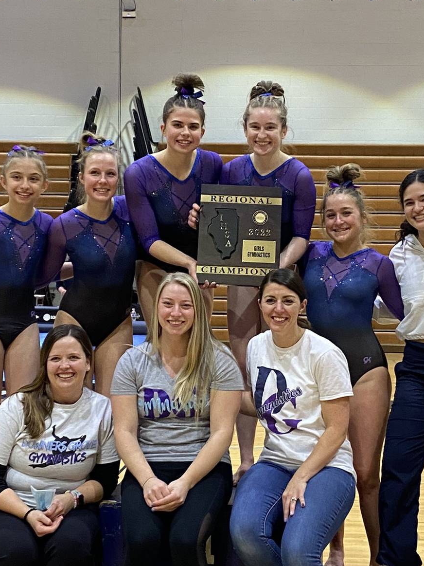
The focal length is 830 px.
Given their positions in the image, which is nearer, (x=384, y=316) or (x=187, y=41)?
(x=384, y=316)

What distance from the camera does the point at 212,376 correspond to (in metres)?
2.82

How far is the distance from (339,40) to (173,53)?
2.25m

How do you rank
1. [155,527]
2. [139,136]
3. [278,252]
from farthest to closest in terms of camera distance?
[139,136] → [278,252] → [155,527]

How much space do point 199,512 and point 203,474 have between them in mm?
130

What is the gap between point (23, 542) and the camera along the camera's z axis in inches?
104

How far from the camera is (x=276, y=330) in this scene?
110 inches

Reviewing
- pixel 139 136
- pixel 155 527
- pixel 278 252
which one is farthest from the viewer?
pixel 139 136

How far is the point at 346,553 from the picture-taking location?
3927 mm

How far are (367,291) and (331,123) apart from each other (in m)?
8.55

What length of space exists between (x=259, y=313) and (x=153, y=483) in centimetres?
92

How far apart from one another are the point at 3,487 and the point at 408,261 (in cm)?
161

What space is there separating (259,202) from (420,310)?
71 cm

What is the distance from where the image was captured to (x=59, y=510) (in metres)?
2.70

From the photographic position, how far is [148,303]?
3272mm

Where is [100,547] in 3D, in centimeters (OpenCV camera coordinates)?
(-37, 89, 282)

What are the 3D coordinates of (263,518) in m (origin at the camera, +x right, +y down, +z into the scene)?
(0.16, 0.74, 2.62)

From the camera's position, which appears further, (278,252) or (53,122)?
(53,122)

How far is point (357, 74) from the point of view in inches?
436

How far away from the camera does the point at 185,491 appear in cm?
268

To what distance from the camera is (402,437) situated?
9.24 ft

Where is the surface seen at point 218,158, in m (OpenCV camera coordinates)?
(0.02, -0.50, 3.30)
